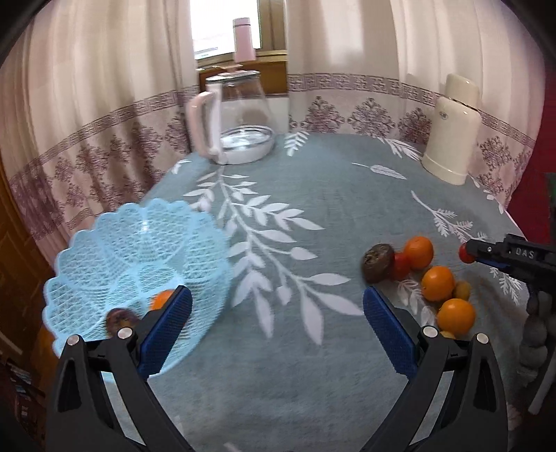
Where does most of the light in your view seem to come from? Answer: The window at the back
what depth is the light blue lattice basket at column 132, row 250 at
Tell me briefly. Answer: Around 22.9 cm.
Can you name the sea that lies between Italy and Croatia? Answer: The Adriatic Sea
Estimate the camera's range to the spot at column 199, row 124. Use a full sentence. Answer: The camera is 33.7 cm from the spot at column 199, row 124.
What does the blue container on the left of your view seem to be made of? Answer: Plastic
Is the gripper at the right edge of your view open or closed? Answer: Closed
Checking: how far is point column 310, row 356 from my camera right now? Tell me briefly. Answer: Point column 310, row 356 sits about 15.4 cm away.
